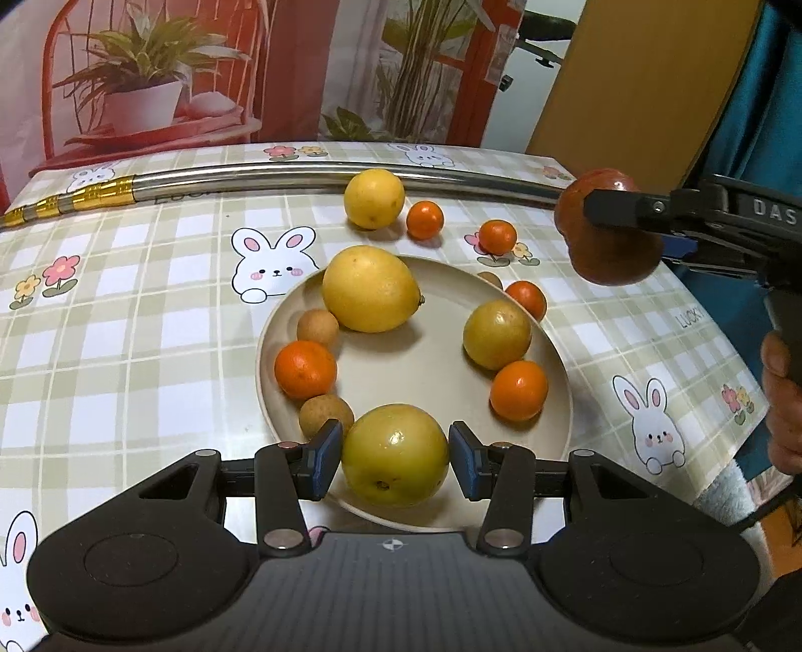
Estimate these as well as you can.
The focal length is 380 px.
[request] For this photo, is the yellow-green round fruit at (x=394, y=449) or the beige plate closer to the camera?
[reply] The yellow-green round fruit.
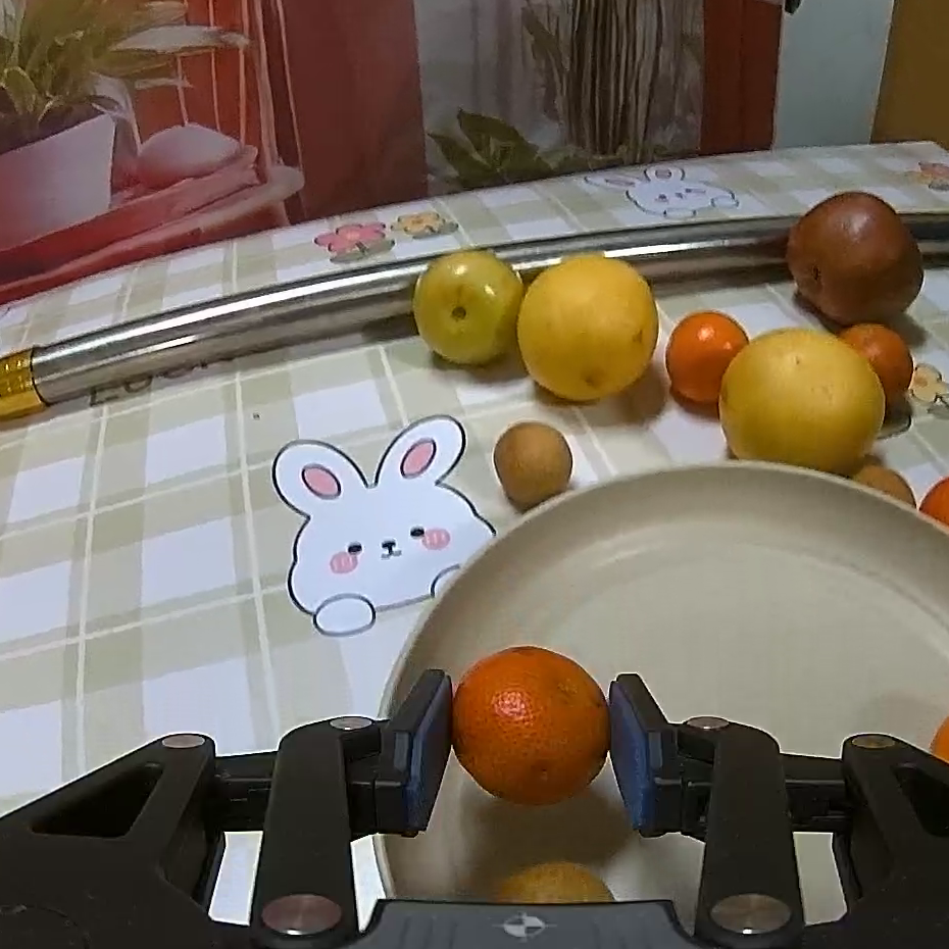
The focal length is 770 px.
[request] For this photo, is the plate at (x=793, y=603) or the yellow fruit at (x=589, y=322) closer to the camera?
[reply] The plate.
